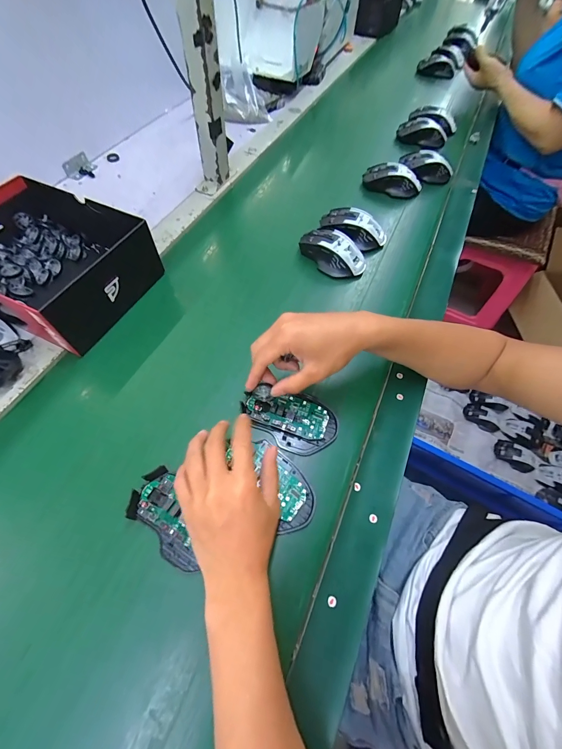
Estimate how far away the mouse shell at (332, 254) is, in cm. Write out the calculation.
Endpoints: (310, 231), (358, 277)
Real size ≈ 11.0 cm
Size in pixels = sqrt((358 - 310)^2 + (277 - 231)^2) = 66 px
Focal length ≈ 320 px
Depth = focal length * real size / size in pixels = 320 * 11.0 / 66 = 53.3 cm
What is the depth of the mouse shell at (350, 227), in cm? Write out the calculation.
Endpoints: (329, 211), (385, 244)
Real size ≈ 11.2 cm
Size in pixels = sqrt((385 - 329)^2 + (244 - 211)^2) = 65 px
Depth = focal length * real size / size in pixels = 320 * 11.2 / 65 = 55.1 cm
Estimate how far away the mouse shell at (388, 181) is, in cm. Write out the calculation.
Endpoints: (365, 171), (421, 188)
Real size ≈ 11.9 cm
Size in pixels = sqrt((421 - 365)^2 + (188 - 171)^2) = 59 px
Depth = focal length * real size / size in pixels = 320 * 11.9 / 59 = 64.5 cm
